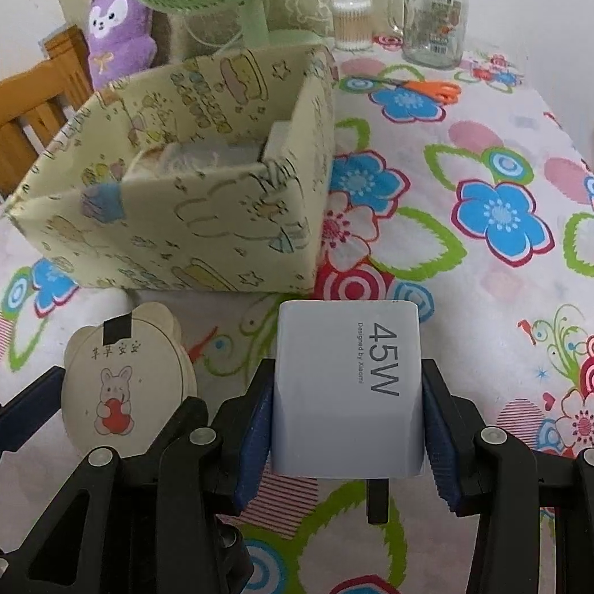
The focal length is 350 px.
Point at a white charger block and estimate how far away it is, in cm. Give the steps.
Pixel: (349, 400)
Edge pixels: (274, 389), (421, 389)
Apparent size = 421 - 274 = 147 px
Physical size ≈ 4.4 cm
Distance = focal length · physical size / apparent size = 350 · 4.4 / 147 = 10.5 cm
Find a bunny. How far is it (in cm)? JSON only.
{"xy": [114, 410], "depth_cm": 11.9}
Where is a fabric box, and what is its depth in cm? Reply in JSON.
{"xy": [243, 227], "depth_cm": 15.7}
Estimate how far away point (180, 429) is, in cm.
8.0
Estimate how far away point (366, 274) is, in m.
0.221
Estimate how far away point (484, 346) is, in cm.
19.1
